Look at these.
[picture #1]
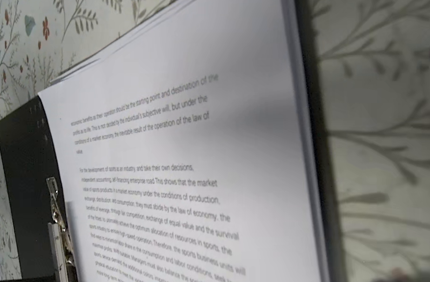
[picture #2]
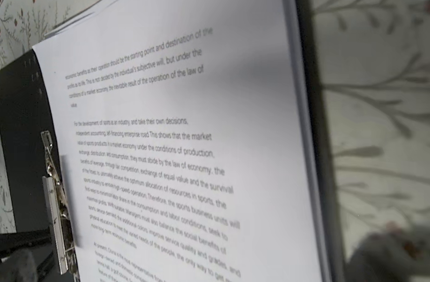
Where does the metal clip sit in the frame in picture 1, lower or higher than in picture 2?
lower
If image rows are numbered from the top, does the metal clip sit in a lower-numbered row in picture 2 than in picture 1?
yes
